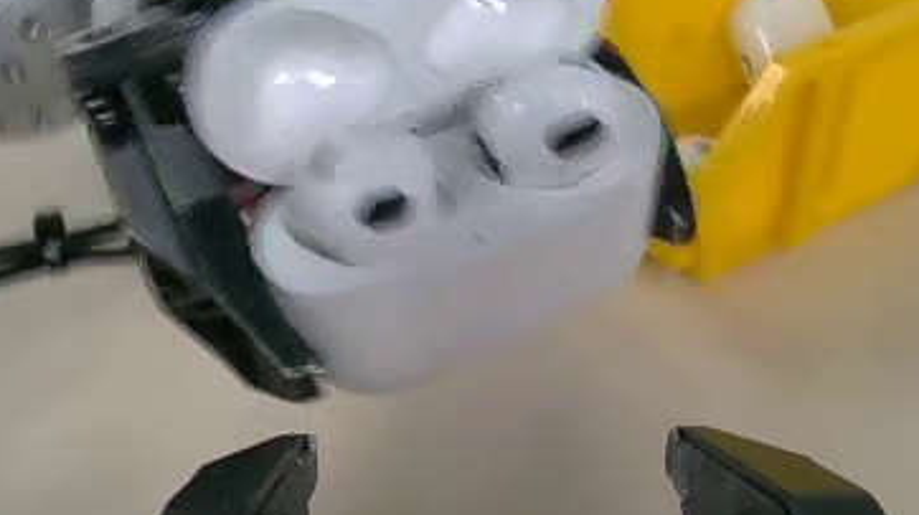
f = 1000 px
gripper opening for the earbud located at (544, 117): 1.8 centimetres
